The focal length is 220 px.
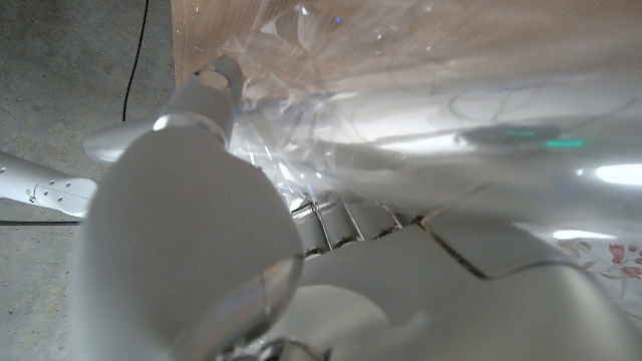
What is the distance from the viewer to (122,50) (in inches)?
29.16

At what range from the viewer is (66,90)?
2.213 ft

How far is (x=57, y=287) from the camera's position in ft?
2.122

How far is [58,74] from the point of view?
2.192ft

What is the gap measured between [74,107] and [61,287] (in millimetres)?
492

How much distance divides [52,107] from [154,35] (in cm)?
36.9

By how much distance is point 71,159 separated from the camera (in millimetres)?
671

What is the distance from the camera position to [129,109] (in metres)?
0.750

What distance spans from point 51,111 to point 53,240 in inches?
13.64

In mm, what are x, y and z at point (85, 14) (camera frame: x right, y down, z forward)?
(-721, -493, 699)

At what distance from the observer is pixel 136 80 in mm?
760

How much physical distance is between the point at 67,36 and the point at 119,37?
4.95 inches

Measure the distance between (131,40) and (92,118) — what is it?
275 mm

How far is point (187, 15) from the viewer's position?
327 millimetres

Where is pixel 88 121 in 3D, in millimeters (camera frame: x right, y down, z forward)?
(-707, -184, 694)

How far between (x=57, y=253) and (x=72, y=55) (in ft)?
1.797

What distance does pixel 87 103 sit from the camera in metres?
0.695

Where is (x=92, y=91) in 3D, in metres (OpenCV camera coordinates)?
(-0.703, -0.273, 0.703)
